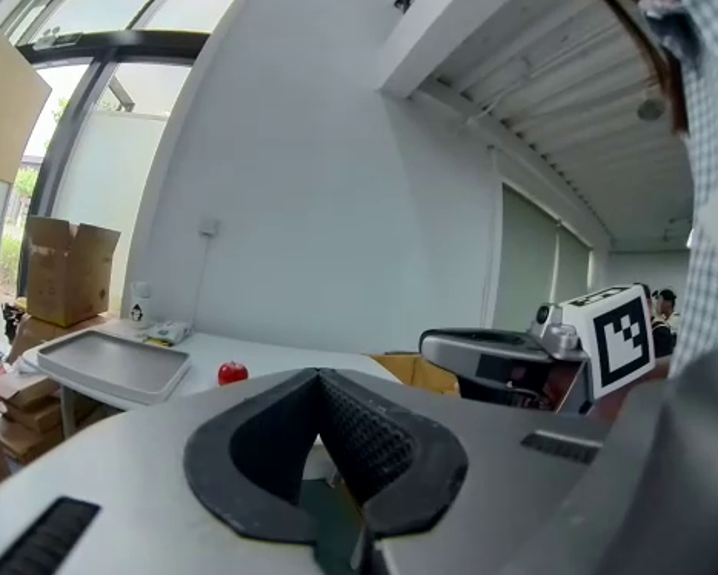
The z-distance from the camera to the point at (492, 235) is one hundred seventy-eight centimetres.
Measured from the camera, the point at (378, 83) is one hundred twenty-three centimetres away.
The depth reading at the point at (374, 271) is one hundred thirty-two centimetres.
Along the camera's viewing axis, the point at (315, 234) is one hundred fifteen centimetres out.
